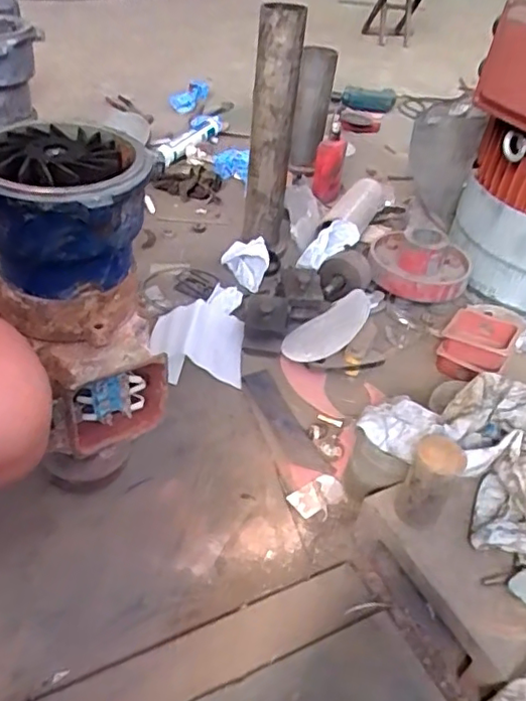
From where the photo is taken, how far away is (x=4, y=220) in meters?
0.504

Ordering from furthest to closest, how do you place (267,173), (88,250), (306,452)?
(267,173), (306,452), (88,250)

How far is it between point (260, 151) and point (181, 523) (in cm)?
68.4

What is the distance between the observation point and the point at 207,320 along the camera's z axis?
40.56 inches

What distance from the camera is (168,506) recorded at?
793 mm

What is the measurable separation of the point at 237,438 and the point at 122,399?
0.294 m

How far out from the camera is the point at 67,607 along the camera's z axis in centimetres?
67.7

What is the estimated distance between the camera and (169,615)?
68.0cm

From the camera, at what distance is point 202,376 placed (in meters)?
0.947

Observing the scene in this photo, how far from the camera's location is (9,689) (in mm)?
595

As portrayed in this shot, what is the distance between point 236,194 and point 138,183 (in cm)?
98.7

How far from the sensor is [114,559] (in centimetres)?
72.6

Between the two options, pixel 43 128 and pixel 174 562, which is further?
pixel 174 562

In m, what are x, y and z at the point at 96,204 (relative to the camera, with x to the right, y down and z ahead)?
(-0.135, -0.118, 0.493)

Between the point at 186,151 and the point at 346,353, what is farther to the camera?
the point at 186,151

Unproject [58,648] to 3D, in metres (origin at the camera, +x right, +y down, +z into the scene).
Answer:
(-0.219, 0.320, 0.642)

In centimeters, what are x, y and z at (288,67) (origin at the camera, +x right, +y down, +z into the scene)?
(4.2, -46.9, 103.3)

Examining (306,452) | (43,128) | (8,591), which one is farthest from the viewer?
(306,452)

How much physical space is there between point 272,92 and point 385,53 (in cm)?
168.3

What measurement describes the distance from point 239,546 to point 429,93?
5.929ft

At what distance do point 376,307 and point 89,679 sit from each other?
0.764 metres

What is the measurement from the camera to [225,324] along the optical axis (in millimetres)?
1032

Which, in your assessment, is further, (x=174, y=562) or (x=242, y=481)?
(x=242, y=481)
